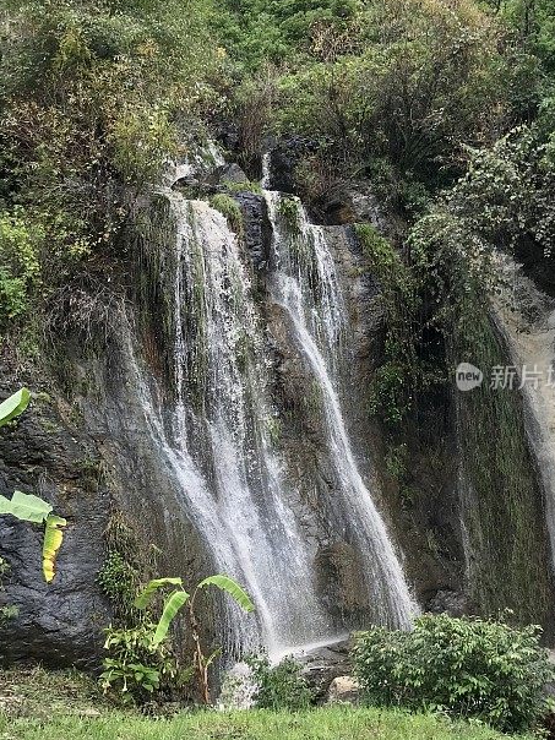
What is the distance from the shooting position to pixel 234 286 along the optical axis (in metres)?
11.4

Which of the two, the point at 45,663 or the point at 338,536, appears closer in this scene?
the point at 45,663

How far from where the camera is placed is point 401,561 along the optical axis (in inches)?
430

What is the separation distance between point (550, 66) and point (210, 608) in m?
12.9

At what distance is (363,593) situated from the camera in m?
10.1

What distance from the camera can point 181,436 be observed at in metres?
9.83

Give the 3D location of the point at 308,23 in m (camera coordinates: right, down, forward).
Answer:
(0.90, -10.05, 21.43)

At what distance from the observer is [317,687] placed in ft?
26.1

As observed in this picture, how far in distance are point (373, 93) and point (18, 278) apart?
921 cm

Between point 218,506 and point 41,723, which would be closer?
point 41,723

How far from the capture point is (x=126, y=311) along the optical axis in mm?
10048

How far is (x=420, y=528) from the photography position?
38.0 ft

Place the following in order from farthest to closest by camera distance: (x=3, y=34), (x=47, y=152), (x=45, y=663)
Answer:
1. (x=3, y=34)
2. (x=47, y=152)
3. (x=45, y=663)

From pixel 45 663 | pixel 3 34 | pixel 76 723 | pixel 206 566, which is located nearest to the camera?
pixel 76 723

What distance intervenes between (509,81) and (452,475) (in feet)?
26.8

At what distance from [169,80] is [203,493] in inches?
271

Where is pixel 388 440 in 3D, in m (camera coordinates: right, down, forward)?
(1.83, 1.15, 11.98)

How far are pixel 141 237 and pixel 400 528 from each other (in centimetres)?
584

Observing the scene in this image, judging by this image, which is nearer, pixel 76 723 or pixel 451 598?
pixel 76 723

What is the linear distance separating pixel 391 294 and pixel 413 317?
580mm

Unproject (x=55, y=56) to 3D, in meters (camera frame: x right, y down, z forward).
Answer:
(-3.35, -4.74, 11.30)

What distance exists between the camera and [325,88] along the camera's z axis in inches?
620

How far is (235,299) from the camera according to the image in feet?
37.1
